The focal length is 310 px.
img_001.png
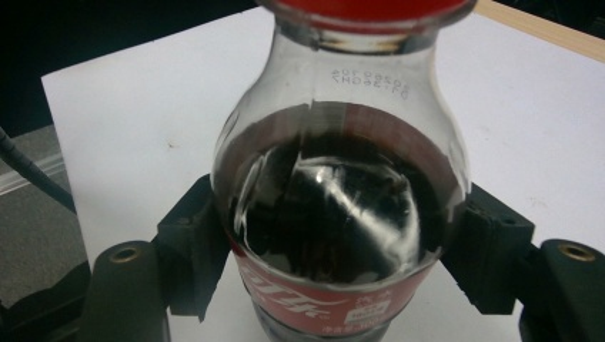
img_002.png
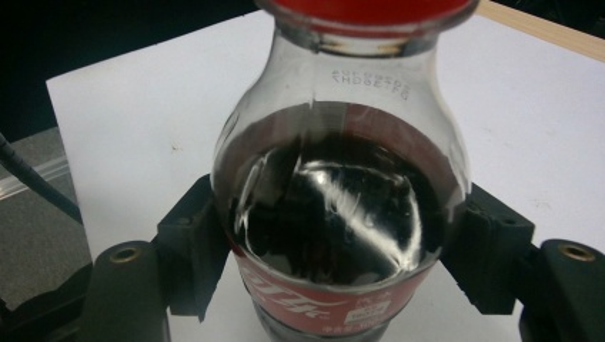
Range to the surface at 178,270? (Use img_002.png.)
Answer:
7.3 cm
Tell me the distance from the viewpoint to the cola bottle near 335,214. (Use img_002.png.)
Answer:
6.6 cm
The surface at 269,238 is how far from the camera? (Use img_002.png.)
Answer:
6.8 cm
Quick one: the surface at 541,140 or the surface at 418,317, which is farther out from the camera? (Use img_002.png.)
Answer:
the surface at 541,140
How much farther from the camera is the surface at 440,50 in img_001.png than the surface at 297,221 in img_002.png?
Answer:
28.3 cm
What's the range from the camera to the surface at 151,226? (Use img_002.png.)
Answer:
22.6 cm
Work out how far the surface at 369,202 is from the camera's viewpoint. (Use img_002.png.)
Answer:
6.7 cm
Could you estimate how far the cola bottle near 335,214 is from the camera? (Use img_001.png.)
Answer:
6.5 cm
